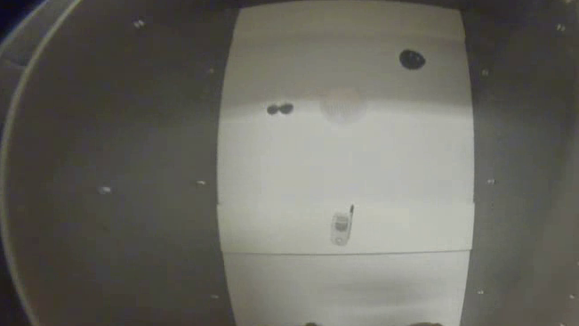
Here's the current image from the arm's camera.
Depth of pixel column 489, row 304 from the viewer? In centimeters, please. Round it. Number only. 25
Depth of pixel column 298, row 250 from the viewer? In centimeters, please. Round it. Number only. 38
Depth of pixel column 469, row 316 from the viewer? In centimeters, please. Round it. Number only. 30
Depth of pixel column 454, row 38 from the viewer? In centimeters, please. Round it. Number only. 38
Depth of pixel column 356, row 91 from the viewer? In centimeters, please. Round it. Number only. 40
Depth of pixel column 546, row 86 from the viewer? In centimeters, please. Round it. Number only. 18
